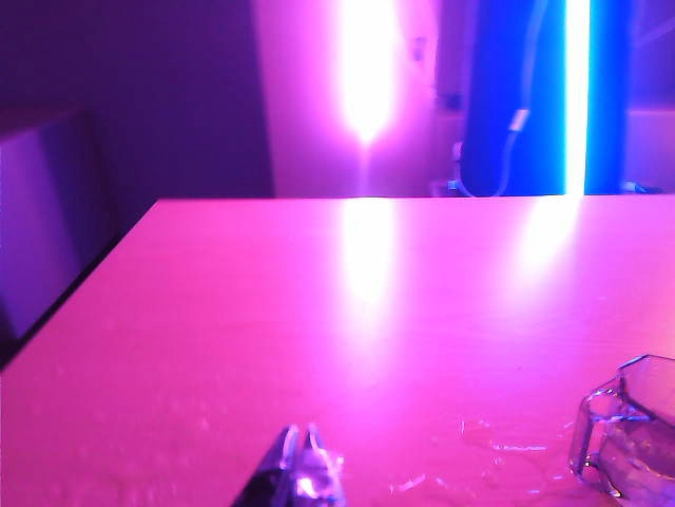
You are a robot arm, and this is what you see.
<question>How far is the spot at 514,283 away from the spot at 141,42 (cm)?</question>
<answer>About 150.1 cm</answer>
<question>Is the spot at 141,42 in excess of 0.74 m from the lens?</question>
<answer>Yes</answer>
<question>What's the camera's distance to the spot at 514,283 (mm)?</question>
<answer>About 660 mm</answer>
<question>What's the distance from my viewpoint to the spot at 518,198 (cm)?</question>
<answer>About 93.4 cm</answer>
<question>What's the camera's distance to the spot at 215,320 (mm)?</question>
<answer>About 584 mm</answer>
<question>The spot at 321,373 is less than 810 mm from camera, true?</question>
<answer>Yes</answer>
